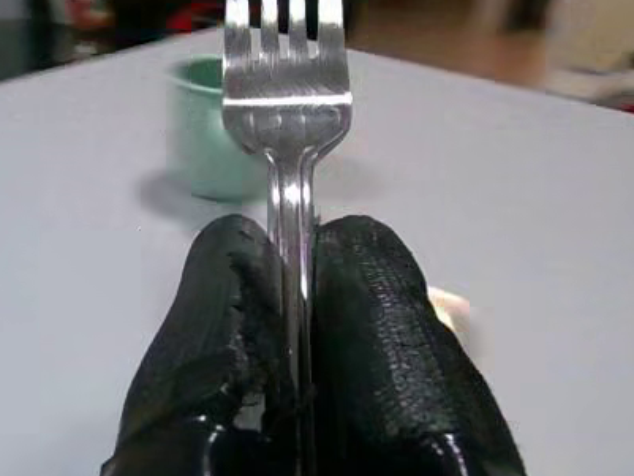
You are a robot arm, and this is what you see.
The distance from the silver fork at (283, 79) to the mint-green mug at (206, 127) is 25.0 centimetres.
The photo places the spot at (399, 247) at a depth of 8.8 centimetres.
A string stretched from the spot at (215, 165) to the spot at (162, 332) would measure 30.6 centimetres.
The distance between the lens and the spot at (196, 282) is 7.6 centimetres.
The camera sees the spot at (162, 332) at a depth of 7.1 centimetres.
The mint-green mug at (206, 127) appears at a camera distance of 36.1 centimetres.
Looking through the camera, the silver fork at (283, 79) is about 11.9 centimetres away.
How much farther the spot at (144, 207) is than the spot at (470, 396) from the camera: 31.0 centimetres.
